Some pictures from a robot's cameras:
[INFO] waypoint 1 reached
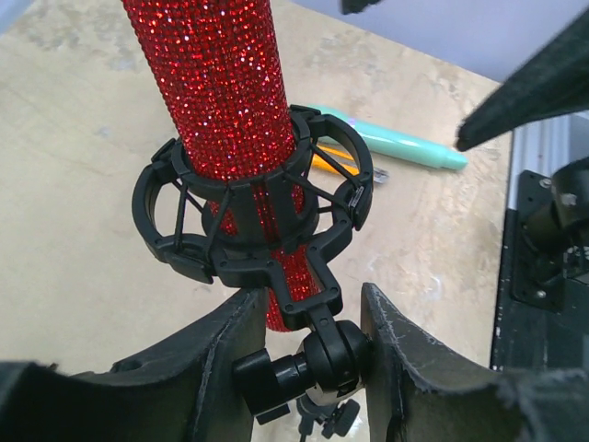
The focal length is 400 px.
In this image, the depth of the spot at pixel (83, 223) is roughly 0.45 m.
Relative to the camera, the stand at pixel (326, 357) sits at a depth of 0.10 m.
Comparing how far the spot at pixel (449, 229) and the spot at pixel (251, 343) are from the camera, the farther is the spot at pixel (449, 229).
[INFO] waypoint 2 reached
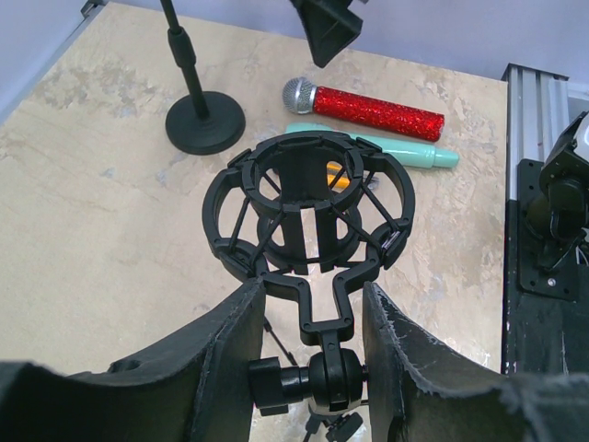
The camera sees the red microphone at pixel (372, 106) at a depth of 0.55 m.
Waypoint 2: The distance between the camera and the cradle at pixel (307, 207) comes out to 0.16 m.
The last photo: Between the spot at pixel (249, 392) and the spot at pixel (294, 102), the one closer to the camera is the spot at pixel (249, 392).
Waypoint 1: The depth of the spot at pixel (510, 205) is 0.52 m.
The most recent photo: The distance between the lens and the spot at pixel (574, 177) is 0.37 m.
